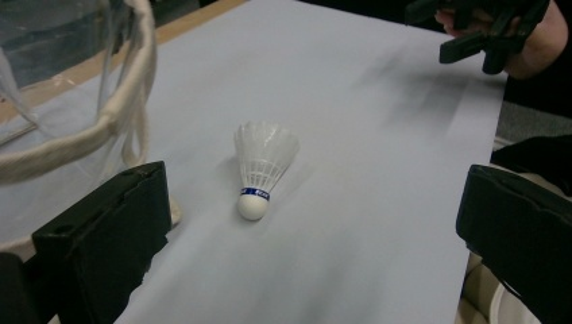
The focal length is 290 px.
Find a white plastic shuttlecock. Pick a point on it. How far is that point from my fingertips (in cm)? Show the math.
Where the fingertips would meet: pixel (312, 178), depth ≈ 11.2 cm
White plastic shuttlecock: pixel (267, 143), depth ≈ 25.6 cm
Ahead = object depth - fingertip depth = 25.6 - 11.2 = 14.4 cm
Right of the fingertips ≈ -2.5 cm
Down from the fingertips ≈ -2.2 cm
Distance = √(ahead² + right² + down²) = √(14.4² + (-2.5)² + (-2.2)²) = 14.8 cm
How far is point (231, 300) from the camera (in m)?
0.21
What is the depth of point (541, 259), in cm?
6.2
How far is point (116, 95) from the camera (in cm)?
10.2
